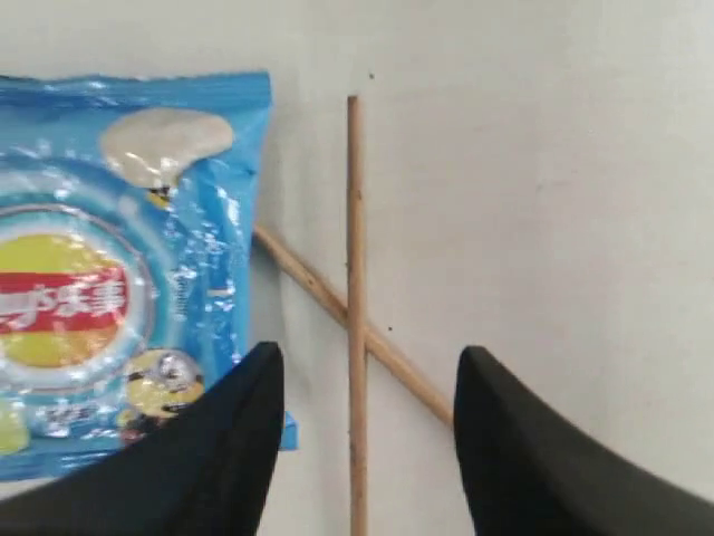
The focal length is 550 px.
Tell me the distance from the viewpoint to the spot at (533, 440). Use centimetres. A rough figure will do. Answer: approx. 8 centimetres
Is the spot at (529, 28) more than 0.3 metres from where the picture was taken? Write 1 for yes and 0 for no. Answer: 0
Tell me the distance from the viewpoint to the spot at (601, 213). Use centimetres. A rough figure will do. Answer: approx. 22 centimetres
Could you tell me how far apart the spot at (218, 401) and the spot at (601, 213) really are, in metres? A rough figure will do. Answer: approx. 0.18 metres
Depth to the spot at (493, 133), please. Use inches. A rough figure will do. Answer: approx. 8 inches
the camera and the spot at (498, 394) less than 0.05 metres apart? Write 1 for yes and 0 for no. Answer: 0
